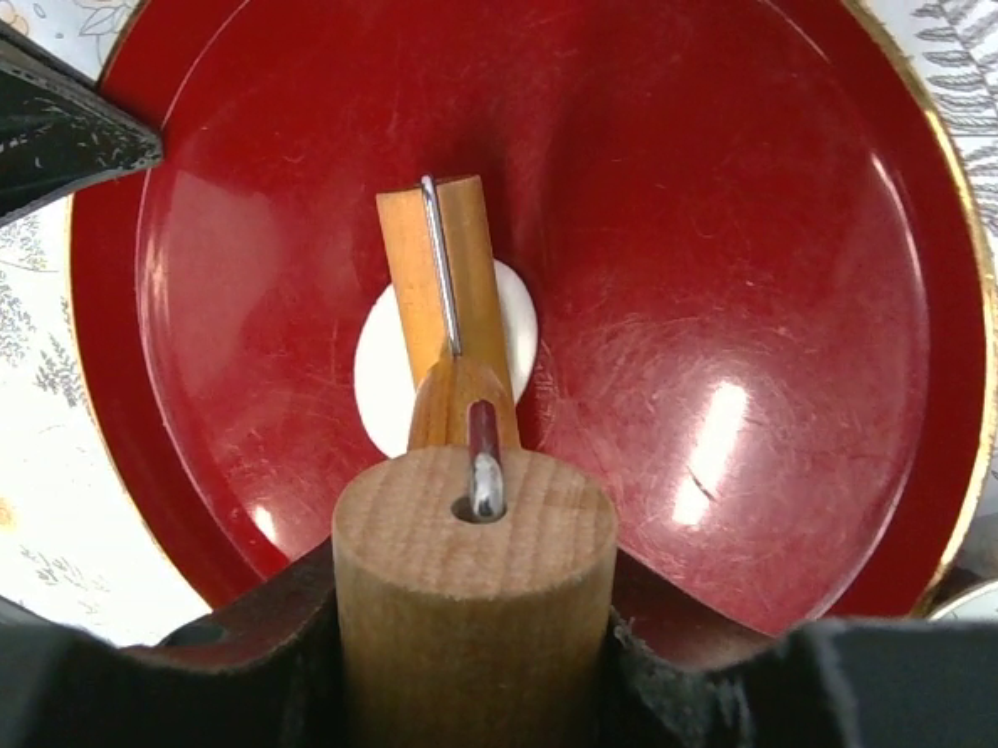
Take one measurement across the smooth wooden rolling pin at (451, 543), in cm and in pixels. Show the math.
Actual size: about 3.1 cm
Opposite edges: (333, 542), (613, 545)
Apparent size = sqrt((613 - 333)^2 + (545 - 542)^2) = 280 px
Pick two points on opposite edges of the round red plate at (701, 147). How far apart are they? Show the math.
Actual size: about 29.6 cm
Opposite edges: (76, 316), (992, 316)
Apparent size = 992 - 76 = 916 px
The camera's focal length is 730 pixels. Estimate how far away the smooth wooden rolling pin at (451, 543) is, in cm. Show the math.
Depth = focal length * actual size / apparent size = 730 * 3.1 / 280 = 8.1 cm
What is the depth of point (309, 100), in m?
0.236
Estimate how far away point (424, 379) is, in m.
0.199
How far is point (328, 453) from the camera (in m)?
0.286
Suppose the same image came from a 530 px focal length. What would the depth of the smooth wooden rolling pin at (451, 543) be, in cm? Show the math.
Depth = focal length * actual size / apparent size = 530 * 3.1 / 280 = 5.9 cm
